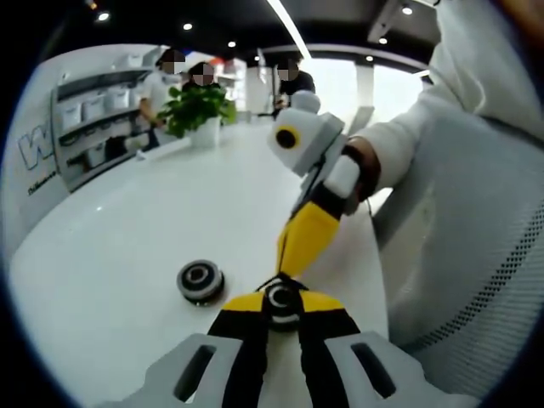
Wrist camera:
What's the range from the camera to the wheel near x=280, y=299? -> Roughly 11.9 cm
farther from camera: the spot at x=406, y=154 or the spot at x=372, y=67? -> The spot at x=372, y=67
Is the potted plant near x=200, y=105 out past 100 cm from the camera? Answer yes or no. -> No
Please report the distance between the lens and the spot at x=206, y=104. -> Roughly 58.9 cm
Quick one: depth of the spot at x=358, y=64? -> Roughly 338.4 cm
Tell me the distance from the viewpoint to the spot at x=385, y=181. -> Roughly 19.4 cm
